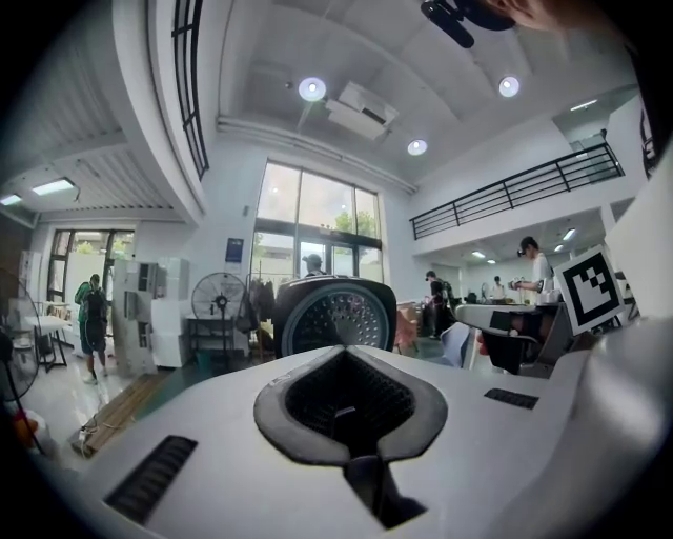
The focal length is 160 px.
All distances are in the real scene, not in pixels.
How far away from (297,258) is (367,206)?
2.814m

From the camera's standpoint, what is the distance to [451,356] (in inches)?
48.59

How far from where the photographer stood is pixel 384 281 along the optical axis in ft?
14.728

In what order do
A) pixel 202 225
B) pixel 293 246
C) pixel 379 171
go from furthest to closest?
pixel 379 171 → pixel 293 246 → pixel 202 225

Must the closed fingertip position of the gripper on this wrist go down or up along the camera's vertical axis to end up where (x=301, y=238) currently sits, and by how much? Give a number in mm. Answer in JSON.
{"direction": "up", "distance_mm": 728}

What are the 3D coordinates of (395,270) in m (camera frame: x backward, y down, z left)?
(-4.460, 0.045, -1.552)

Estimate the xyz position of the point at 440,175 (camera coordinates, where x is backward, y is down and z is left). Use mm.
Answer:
(-4169, -2954, -3103)

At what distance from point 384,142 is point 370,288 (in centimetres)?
553.6

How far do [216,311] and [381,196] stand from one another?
16.929ft

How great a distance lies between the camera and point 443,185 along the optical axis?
161.53 inches

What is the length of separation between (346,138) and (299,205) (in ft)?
8.572

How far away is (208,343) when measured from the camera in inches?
80.18

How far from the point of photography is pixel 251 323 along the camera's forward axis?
2291 millimetres

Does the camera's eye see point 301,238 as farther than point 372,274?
No

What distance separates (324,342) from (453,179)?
5.554 meters

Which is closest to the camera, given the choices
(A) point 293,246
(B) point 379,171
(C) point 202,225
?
(C) point 202,225

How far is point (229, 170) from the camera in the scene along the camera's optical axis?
2621mm

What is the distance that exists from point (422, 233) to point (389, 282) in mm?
2051

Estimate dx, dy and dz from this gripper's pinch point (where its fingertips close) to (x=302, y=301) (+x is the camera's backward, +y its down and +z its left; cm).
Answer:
(-15.6, 0.4, 7.6)

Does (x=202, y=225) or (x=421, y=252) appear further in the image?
(x=421, y=252)

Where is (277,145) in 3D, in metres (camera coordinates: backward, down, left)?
(-3.238, -3.057, 1.614)

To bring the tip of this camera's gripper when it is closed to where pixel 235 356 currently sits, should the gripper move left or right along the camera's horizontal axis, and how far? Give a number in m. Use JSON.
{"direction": "left", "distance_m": 1.760}

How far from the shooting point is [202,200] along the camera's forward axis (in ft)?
6.707

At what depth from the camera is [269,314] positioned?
244.7 centimetres

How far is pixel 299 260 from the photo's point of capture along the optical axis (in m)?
3.381

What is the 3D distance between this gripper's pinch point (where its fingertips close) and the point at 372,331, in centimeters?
23.9

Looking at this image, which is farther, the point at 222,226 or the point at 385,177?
the point at 385,177
